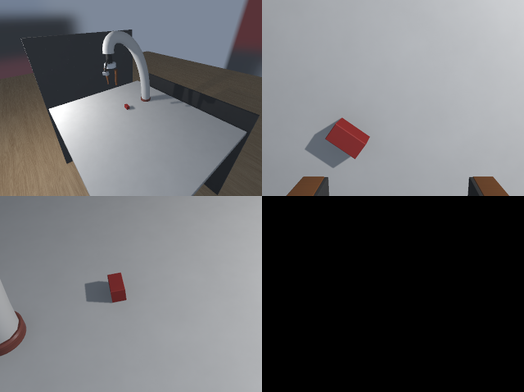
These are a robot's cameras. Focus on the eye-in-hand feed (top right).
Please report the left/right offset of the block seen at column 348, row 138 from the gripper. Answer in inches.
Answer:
left by 2.7
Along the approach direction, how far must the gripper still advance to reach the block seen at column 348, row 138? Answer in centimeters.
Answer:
20.1
